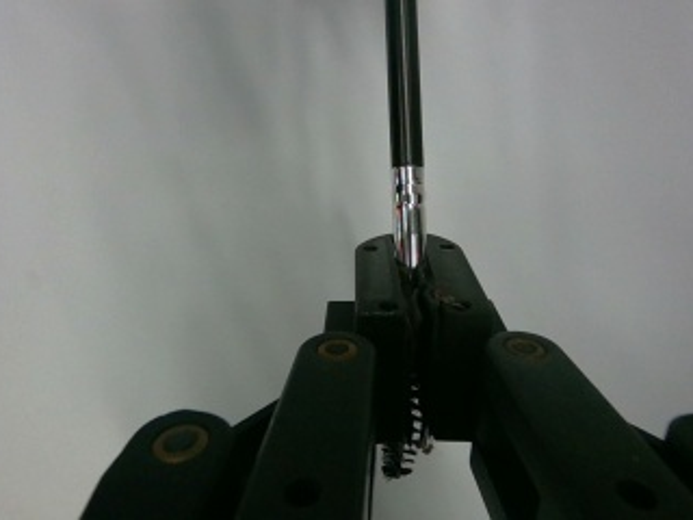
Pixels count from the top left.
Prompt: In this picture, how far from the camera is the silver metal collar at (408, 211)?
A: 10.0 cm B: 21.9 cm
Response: A

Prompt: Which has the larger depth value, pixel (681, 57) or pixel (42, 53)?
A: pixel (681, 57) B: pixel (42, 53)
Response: B

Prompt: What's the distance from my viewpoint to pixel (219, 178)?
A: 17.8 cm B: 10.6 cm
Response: A

